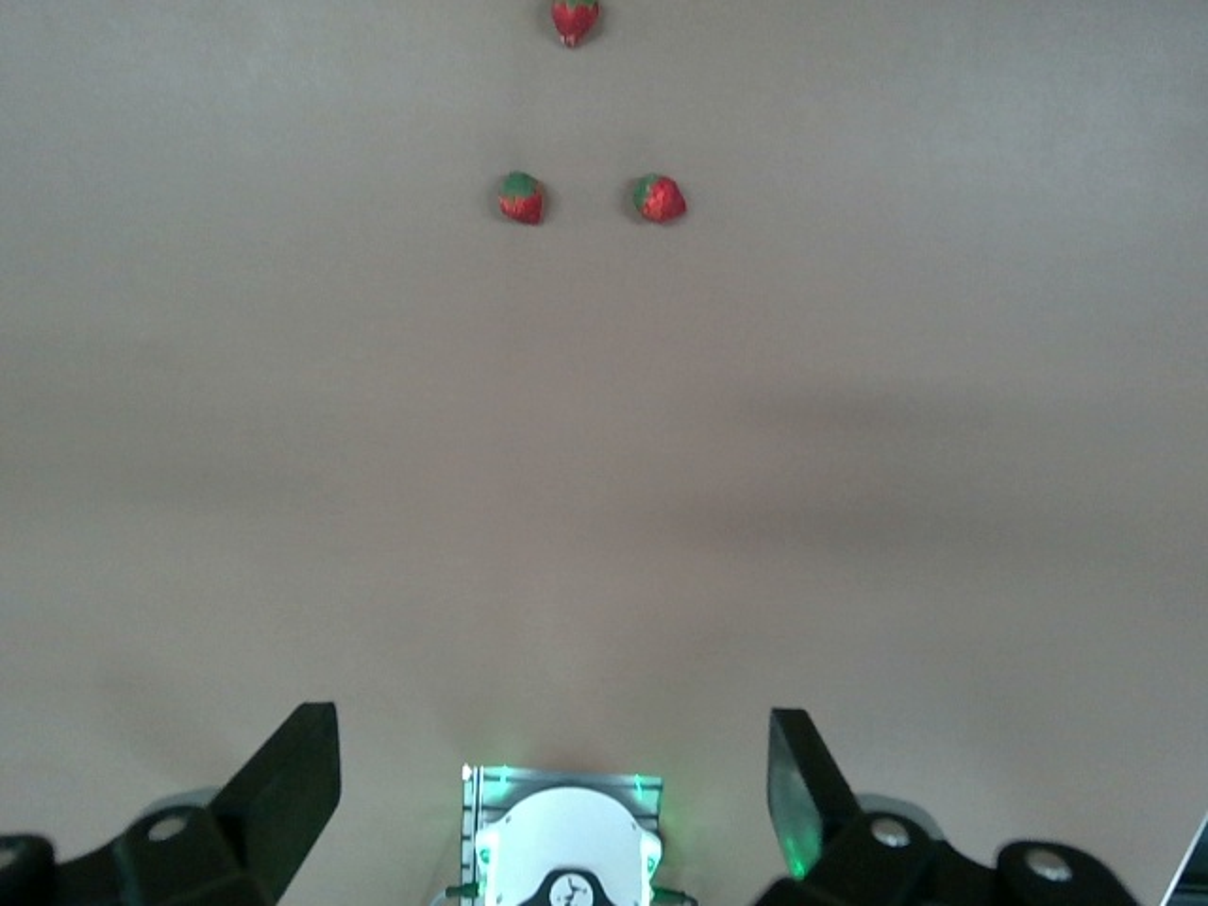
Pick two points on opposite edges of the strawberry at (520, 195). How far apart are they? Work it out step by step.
Real size ~ 3.4 cm
Edge pixels: (520, 172), (520, 221)
Size in pixels = 221 - 172 = 49 px
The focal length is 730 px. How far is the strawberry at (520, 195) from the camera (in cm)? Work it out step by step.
Depth = focal length * real size / size in pixels = 730 * 3.4 / 49 = 50.7 cm
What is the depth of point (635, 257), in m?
0.55
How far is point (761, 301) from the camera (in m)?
0.56
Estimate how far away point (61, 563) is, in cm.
62.3
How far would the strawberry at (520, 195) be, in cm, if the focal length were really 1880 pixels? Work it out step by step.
Depth = focal length * real size / size in pixels = 1880 * 3.4 / 49 = 130.4 cm
